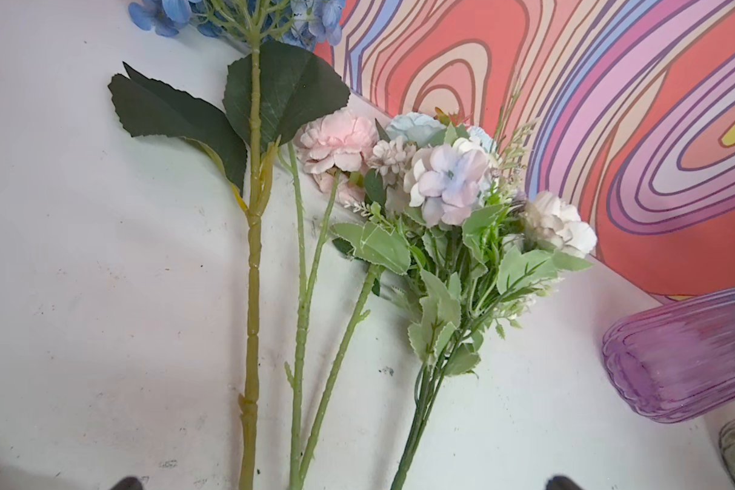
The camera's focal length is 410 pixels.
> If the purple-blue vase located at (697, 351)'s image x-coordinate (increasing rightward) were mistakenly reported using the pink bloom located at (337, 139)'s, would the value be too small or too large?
Too small
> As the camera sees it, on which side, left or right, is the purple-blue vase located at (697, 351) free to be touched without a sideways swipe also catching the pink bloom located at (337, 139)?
Right
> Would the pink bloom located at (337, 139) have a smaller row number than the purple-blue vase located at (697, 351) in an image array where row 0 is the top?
Yes
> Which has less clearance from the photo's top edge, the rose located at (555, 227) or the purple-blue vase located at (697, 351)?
The rose
